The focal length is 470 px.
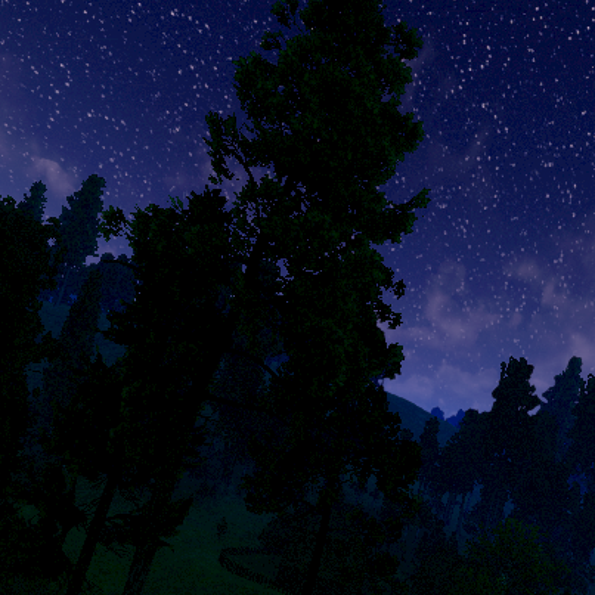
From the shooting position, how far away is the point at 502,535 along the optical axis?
59.7 m

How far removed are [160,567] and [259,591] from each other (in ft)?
43.8

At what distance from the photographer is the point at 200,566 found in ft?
192

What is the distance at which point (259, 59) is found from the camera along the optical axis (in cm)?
2542

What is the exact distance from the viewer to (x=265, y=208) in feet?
69.6

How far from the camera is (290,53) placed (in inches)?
848

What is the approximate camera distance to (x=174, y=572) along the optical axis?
56172 millimetres

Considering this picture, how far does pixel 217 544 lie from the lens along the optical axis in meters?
75.5

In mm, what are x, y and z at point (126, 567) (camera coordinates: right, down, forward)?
(-20569, 32861, 55802)

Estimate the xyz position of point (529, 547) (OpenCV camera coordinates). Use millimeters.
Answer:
(31914, 34332, 60382)

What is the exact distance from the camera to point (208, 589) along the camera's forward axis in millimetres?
52406

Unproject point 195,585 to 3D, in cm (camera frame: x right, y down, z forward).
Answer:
(-1166, 3345, 5272)

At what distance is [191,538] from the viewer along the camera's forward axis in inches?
2966
